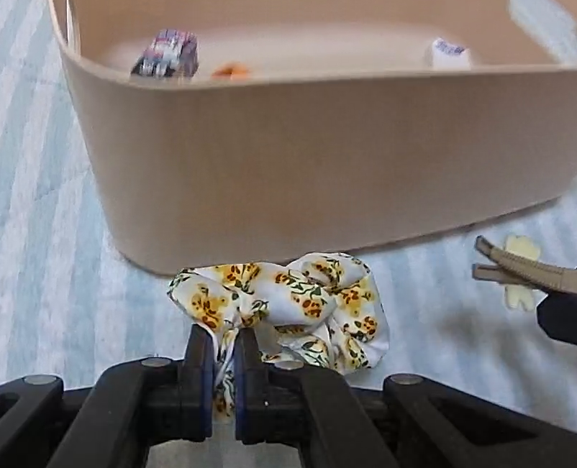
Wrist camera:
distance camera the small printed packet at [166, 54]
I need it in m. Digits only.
0.299
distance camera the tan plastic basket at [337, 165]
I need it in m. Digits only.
0.188
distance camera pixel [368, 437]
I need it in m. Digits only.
0.076
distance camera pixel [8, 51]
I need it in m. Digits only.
0.297
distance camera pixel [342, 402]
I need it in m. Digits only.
0.088
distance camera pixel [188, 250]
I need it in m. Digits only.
0.213
